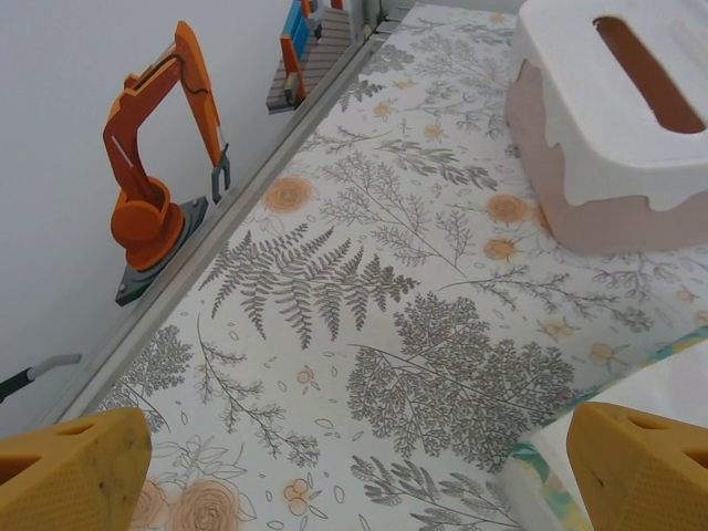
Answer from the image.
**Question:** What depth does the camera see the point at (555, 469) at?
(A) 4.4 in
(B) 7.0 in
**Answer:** B

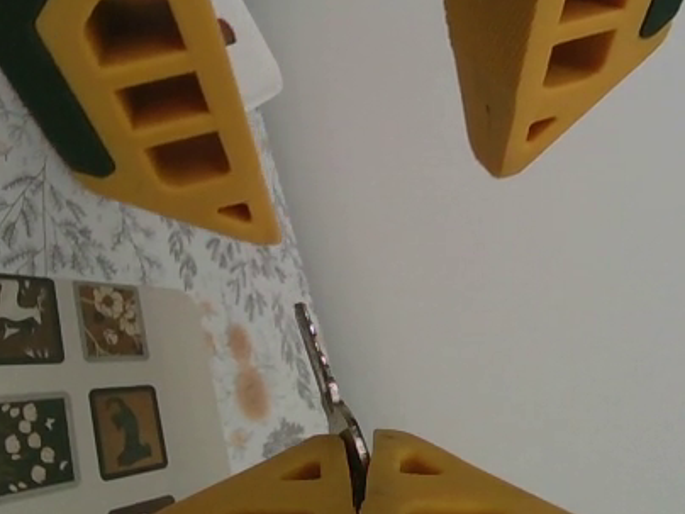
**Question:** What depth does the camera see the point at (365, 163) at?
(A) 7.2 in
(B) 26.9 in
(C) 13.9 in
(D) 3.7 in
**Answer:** B

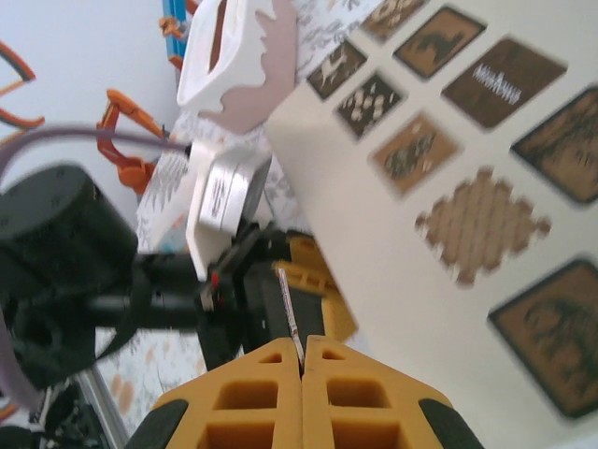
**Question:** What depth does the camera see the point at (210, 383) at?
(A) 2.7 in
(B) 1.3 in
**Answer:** A

